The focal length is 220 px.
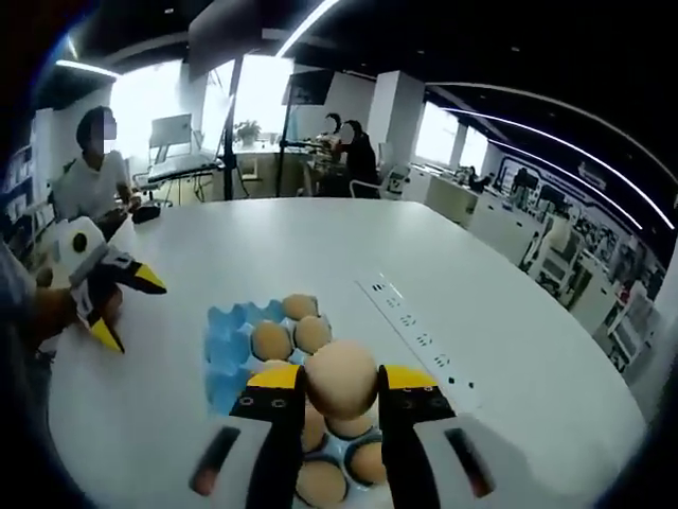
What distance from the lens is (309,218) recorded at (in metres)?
0.600

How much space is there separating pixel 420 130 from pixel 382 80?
153.8cm

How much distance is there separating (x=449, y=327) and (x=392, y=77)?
14.594 ft

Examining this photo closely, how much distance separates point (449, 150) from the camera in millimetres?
4809

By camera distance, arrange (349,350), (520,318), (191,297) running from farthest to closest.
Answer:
1. (520,318)
2. (191,297)
3. (349,350)

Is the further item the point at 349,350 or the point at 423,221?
the point at 423,221

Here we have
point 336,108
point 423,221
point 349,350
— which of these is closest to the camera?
point 349,350

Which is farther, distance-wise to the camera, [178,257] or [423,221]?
[423,221]

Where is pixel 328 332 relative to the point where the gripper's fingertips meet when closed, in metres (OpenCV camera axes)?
(-0.025, 0.018, 0.103)

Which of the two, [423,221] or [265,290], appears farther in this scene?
[423,221]

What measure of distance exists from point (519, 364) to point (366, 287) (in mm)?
317

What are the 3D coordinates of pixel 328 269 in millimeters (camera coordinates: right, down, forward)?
(-24, 11, 409)

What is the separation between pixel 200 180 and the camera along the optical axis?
10.033ft

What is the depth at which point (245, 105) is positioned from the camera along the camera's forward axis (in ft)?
9.570

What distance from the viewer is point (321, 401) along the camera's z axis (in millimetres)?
92

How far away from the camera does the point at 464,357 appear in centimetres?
27.4

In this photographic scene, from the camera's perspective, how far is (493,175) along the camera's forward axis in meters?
5.001

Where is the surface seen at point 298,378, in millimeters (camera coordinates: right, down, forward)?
(-20, 53, 93)

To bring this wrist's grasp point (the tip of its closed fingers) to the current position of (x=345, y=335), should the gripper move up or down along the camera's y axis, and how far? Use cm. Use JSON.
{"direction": "down", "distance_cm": 4.0}

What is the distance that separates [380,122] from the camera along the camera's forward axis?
11.508 ft

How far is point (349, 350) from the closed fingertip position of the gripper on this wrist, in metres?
0.026

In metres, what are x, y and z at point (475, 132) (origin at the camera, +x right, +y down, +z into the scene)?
(3.716, -3.675, 4.620)

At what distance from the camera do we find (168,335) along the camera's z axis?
0.216 m

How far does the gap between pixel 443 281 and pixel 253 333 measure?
1.277 feet

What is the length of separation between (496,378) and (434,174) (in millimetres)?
3009

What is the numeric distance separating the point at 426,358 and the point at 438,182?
2951 millimetres

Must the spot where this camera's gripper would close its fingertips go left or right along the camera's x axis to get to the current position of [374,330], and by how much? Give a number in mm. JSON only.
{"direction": "right", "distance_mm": 35}
